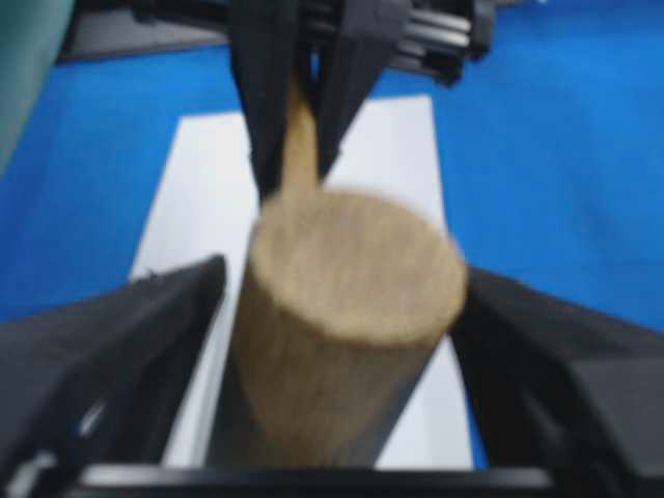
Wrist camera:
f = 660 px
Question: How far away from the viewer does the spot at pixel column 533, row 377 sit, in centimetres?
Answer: From the viewpoint of this photo, the spot at pixel column 533, row 377 is 10.0cm away.

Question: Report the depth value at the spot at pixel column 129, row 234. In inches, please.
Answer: Relative to the camera, the spot at pixel column 129, row 234 sits at a depth of 19.9in.

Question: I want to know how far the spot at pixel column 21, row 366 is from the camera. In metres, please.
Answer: The spot at pixel column 21, row 366 is at a depth of 0.092m.

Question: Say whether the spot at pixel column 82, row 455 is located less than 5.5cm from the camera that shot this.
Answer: no

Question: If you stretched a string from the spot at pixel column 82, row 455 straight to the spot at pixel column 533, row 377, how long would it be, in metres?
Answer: distance from the spot at pixel column 82, row 455 to the spot at pixel column 533, row 377 is roughly 0.067m

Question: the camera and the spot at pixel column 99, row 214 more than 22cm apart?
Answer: yes

